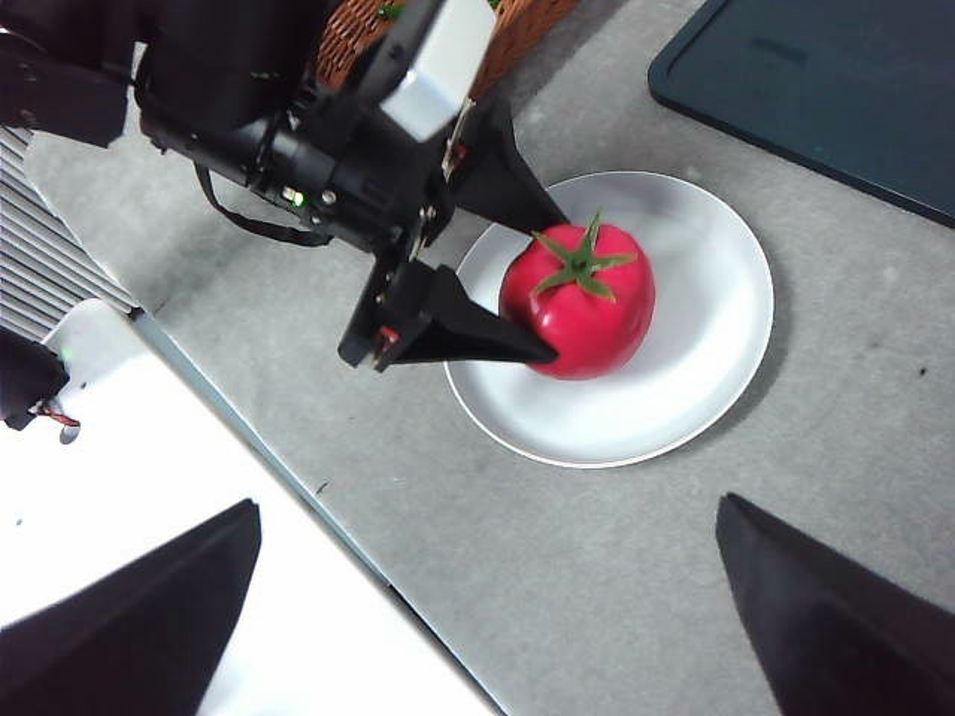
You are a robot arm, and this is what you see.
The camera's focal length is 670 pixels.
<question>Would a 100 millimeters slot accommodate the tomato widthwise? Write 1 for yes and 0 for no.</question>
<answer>1</answer>
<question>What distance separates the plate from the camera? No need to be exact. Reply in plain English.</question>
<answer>That's 357 millimeters.</answer>
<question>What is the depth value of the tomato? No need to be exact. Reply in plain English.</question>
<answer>320 millimeters from the camera.</answer>
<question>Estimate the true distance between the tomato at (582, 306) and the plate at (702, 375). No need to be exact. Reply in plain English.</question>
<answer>Around 85 millimeters, point to point.</answer>
